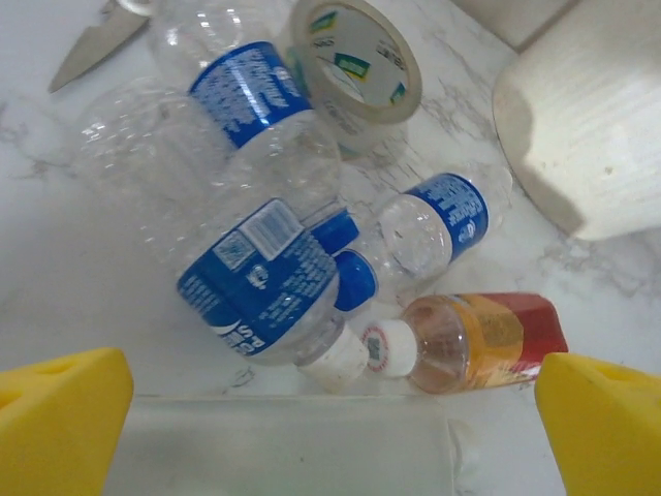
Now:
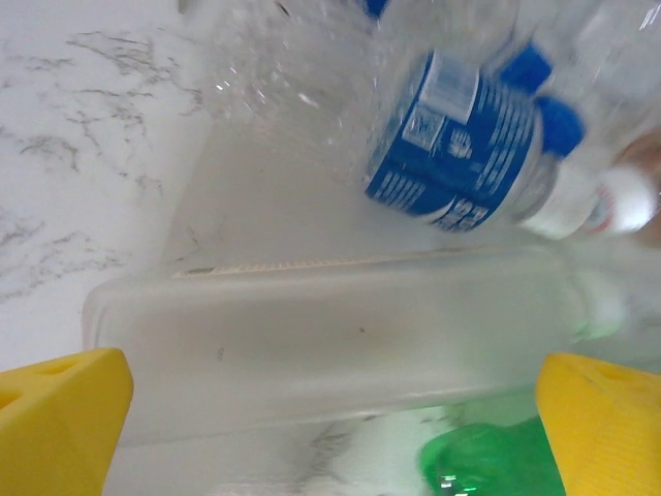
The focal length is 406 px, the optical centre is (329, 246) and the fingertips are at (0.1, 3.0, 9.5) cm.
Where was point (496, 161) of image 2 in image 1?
[283, 302]
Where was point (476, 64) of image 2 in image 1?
[302, 215]
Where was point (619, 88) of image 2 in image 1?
[404, 259]
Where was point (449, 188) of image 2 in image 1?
[237, 309]
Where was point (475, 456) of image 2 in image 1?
out of view
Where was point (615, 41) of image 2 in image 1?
[403, 225]
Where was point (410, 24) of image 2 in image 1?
[258, 167]
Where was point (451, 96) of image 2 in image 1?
[268, 236]
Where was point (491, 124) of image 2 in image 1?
[290, 270]
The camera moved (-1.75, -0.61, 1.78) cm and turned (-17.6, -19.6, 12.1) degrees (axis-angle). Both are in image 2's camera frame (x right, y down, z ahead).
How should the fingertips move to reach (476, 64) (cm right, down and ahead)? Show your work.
Same point in image 1: (302, 215)
Lens distortion: small
Without the rotation = (302, 215) rotated by (17.6, 19.6, -12.1) degrees = (426, 70)
Disparity in x = 426 - 476 = -50 px
Pixels from centre = 426 - 329 = 97 px
Depth = (focal length * move right - pixels from centre * move ahead) / disparity = (406 * (-1.75) - 97 * 1.78) / (-50) = (-710.5 - 172.66) / (-50) = -883.16 / (-50) = 17.7 cm
Right of the camera = (x - centre x) * depth / focal length = (476 - 329) * 17.7 / 406 = 6.4 cm
Down from the camera = (y - centre y) * depth / focal length = (64 - 246) * 17.7 / 406 = -7.9 cm
Offset = (right, down, depth) - fingertips = (6.4, -7.9, 17.7) - (0.1, 3.0, 9.5) = (6.3, -10.9, 8.2) cm
Between the fingers? no
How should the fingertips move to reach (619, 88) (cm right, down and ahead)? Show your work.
Same point in image 1: (404, 259)
Lens distortion: too large to triangulate
Estimated depth ≈ 17.3 cm
Right of the camera ≈ 12.5 cm
Down from the camera ≈ -6.8 cm
Offset = (right, down, depth) - fingertips = (12.5, -6.8, 17.3) - (0.1, 3.0, 9.5) = (12.4, -9.8, 7.8) cm
Between the fingers? no
